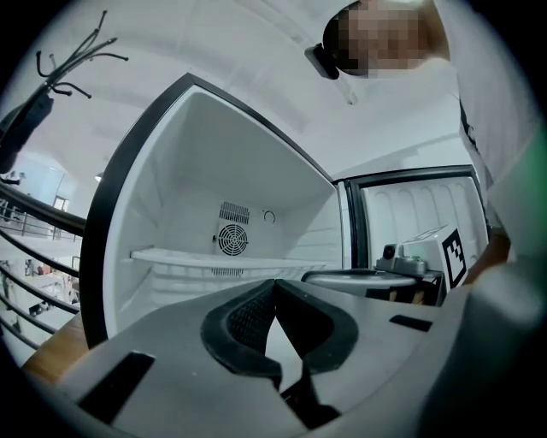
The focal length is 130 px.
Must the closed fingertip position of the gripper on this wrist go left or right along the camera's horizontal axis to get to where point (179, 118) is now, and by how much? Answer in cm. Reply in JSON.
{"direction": "left", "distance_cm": 12.0}

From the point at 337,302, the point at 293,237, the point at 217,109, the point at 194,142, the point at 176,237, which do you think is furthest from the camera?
the point at 293,237

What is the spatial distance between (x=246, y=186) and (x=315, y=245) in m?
0.257

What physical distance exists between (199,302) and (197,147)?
256 mm

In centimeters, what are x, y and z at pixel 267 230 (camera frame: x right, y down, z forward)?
(-1.9, 4.0, 42.8)

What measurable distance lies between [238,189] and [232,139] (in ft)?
0.565

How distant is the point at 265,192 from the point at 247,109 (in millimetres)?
235

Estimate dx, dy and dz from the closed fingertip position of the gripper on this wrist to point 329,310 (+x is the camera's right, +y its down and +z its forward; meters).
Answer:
(0.023, -0.004, -0.052)

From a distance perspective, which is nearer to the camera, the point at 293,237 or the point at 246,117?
the point at 246,117

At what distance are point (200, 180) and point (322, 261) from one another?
0.391 meters

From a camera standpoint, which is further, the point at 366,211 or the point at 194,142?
the point at 366,211

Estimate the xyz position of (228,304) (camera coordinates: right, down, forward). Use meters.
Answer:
(-0.025, 0.049, 0.064)

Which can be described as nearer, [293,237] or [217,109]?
[217,109]

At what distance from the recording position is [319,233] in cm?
36.0

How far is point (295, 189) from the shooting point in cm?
35.3

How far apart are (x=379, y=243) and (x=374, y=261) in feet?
0.146

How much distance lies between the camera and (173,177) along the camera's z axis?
248mm

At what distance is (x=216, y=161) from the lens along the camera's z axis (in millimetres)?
251

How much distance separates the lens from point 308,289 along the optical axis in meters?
0.082

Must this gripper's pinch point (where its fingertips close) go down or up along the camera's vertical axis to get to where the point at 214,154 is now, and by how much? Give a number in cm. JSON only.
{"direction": "up", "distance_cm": 18.2}

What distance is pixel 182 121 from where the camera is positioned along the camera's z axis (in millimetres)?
127

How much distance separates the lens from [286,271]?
405 millimetres

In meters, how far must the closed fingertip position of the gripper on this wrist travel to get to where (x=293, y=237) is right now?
0.316

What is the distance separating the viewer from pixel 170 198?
0.253 metres

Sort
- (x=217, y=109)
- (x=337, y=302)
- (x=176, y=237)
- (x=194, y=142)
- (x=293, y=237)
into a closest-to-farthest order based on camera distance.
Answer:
1. (x=337, y=302)
2. (x=217, y=109)
3. (x=194, y=142)
4. (x=176, y=237)
5. (x=293, y=237)

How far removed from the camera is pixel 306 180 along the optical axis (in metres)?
0.311

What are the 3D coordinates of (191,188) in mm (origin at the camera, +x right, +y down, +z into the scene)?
(-204, -76, 291)
